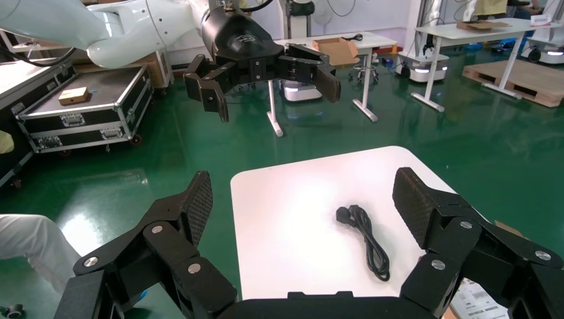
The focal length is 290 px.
Compare the depth of point (241, 269) and point (541, 183); which is closer to the camera?
[A] point (241, 269)
[B] point (541, 183)
A
Determine whether point (511, 110) is positioned farther from the camera than point (378, 236).
[A] Yes
[B] No
A
I need the actual distance from point (511, 110) to point (541, 183), not the on-screen one.
[A] 134 cm
[B] 65 cm
A
Give me the range from the camera to point (336, 212).
[A] 71 cm
[B] 41 cm
A
Give me the range from the camera to point (138, 161).
[A] 248 cm
[B] 353 cm
A
Estimate depth: point (289, 194).
[A] 81 cm
[B] 41 cm
A
